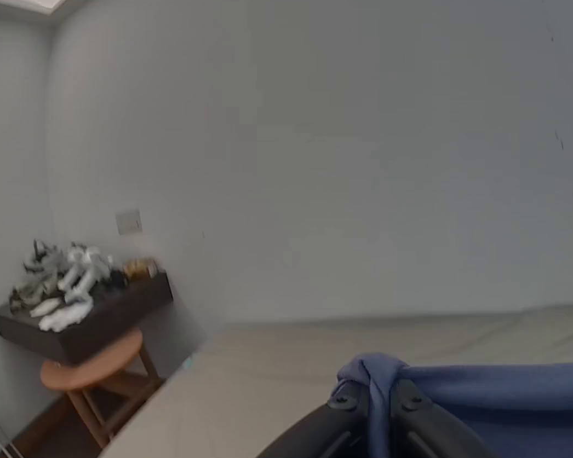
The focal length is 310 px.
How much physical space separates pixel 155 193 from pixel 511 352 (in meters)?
1.456

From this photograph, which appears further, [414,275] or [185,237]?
[185,237]

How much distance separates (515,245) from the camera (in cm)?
85.7

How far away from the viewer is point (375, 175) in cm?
98.6

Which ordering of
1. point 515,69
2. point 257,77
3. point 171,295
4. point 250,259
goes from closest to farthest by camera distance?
point 515,69, point 257,77, point 250,259, point 171,295

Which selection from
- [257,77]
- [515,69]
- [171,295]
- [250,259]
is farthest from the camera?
[171,295]

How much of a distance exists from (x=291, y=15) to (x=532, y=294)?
136.9 cm

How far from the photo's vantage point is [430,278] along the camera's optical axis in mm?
985

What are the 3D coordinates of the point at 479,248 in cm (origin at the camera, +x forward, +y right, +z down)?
(90.6, 64.4, 6.1)

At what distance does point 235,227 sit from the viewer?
120.2 centimetres

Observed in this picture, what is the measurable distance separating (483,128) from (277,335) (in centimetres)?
102.9

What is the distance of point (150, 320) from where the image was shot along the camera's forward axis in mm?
1485

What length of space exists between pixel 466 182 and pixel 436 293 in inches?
16.01

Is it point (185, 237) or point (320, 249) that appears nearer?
point (320, 249)

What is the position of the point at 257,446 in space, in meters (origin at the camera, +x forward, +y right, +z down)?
(0.607, -0.099, 0.488)

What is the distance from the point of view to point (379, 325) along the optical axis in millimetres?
1033

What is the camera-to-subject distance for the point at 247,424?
0.689 m

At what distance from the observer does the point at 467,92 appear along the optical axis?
830 mm

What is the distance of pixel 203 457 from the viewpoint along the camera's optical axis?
594mm

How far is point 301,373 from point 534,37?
1.375 meters

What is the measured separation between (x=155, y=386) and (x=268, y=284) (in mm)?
637

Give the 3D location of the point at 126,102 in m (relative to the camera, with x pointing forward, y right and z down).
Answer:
(1.288, -0.771, -0.571)

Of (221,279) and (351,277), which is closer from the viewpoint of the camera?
(351,277)
